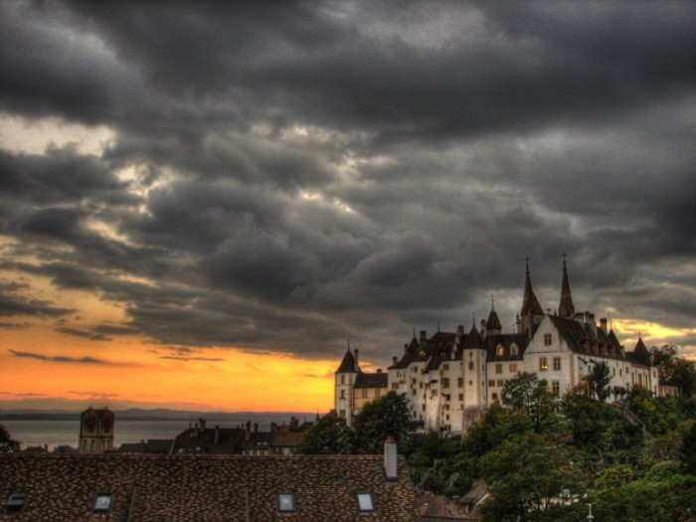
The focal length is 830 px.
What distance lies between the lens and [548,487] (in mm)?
60250

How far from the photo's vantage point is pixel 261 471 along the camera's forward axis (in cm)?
4462

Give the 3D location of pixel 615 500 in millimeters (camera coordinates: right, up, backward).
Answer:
(20428, -18268, -63469)

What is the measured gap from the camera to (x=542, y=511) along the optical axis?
60.9 meters

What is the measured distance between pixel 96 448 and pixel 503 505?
1385 inches

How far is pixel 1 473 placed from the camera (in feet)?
135

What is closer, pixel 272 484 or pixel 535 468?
pixel 272 484

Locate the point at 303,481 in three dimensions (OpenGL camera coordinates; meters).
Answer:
(-2.35, -11.73, -44.25)

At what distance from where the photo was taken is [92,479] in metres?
42.0

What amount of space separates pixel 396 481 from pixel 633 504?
26.0 metres

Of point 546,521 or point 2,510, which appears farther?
point 546,521

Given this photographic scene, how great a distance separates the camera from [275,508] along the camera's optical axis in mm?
42250

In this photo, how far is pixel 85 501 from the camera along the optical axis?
40656 mm

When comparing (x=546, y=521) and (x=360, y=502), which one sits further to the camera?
(x=546, y=521)

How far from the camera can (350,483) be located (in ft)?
145

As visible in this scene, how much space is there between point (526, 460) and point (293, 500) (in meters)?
24.9

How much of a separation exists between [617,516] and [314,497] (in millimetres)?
30009

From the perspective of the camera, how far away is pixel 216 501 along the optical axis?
1658 inches

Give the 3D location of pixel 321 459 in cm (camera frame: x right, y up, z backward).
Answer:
(-146, -1099, -4600)

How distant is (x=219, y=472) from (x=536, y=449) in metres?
28.9

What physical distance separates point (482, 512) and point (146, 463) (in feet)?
98.2
